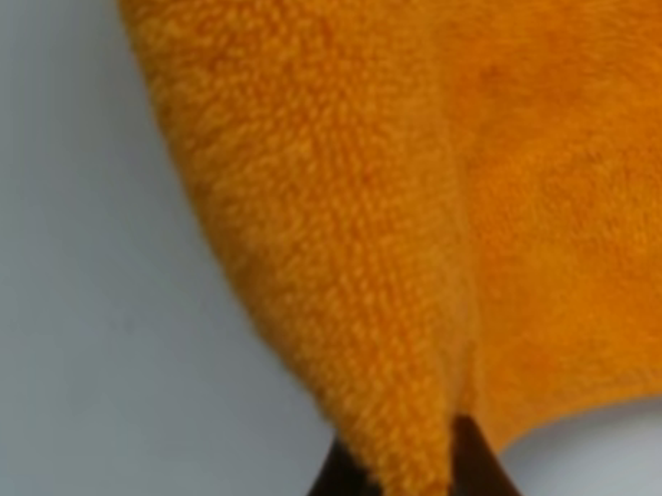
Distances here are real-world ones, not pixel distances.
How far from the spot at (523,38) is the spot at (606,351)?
67 mm
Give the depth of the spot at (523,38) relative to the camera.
170 mm
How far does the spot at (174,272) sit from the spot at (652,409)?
114 mm
